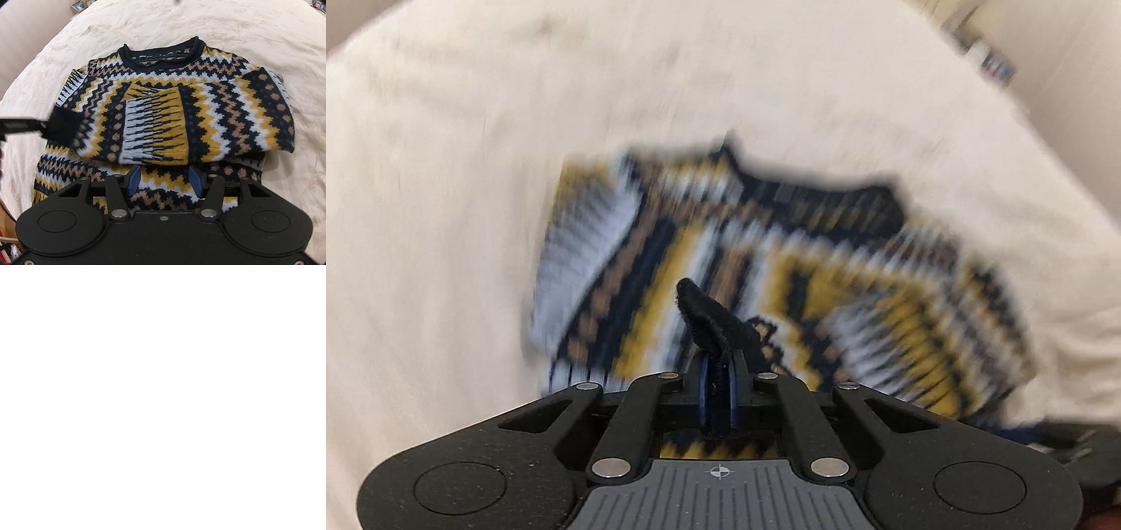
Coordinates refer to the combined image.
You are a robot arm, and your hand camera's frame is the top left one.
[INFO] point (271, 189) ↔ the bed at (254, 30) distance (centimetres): 32.7
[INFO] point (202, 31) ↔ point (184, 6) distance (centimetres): 20.4
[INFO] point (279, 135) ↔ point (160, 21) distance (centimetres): 39.6
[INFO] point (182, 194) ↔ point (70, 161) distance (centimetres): 17.0
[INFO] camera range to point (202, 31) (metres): 0.266
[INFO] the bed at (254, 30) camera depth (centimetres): 23.7
